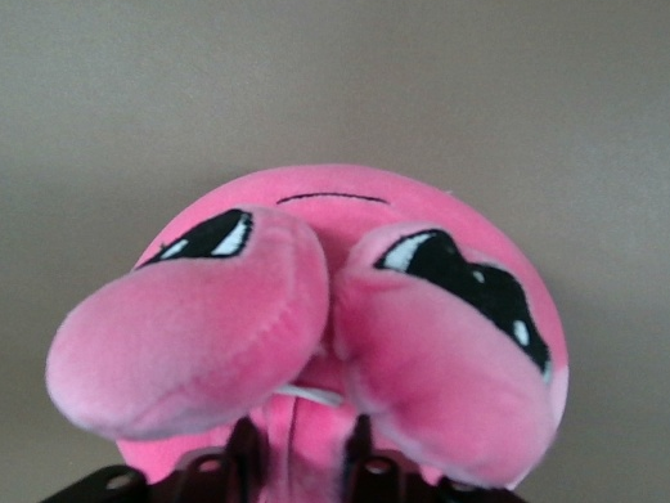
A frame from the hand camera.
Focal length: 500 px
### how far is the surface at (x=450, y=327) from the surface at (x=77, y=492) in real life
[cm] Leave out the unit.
9.3

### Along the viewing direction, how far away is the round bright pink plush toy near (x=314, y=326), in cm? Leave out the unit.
12.4

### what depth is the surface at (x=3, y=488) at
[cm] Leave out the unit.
27.6

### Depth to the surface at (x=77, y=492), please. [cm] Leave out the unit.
10.8

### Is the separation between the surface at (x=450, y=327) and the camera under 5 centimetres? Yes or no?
No

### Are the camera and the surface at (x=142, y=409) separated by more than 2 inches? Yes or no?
Yes

